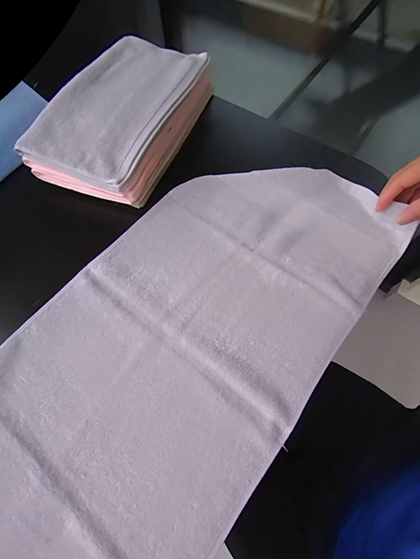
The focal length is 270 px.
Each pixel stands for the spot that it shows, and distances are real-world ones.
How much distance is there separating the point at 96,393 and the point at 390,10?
2054 millimetres

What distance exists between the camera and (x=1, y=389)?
0.316 metres

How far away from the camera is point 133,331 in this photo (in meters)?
0.345

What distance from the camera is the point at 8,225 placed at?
0.641 meters

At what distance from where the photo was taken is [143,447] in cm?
28.9

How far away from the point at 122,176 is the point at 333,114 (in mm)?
1692

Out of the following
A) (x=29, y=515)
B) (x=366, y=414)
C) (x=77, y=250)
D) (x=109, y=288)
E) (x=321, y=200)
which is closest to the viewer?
(x=29, y=515)

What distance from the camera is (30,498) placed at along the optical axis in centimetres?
27.0

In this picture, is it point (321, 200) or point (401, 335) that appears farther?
point (401, 335)

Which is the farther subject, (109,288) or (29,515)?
(109,288)

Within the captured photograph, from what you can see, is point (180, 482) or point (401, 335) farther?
point (401, 335)

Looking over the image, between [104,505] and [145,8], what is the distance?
1.204 meters

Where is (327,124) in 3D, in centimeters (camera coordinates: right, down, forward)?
(71.3, -94.0, 165.4)

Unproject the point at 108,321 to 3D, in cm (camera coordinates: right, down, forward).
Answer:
(-13.0, 5.4, 35.0)

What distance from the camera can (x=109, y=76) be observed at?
18.26 inches

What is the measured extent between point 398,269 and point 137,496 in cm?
124.0

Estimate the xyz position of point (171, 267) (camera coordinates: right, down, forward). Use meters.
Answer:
(-0.055, -0.017, 0.385)

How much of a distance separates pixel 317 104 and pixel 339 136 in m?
0.242

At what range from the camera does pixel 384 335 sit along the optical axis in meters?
1.098

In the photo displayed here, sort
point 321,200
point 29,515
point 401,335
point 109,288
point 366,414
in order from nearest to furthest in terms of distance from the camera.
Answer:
point 29,515 < point 109,288 < point 321,200 < point 366,414 < point 401,335

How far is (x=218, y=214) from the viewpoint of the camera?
41.9 centimetres

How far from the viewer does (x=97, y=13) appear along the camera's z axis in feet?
2.829

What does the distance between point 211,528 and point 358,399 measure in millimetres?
366
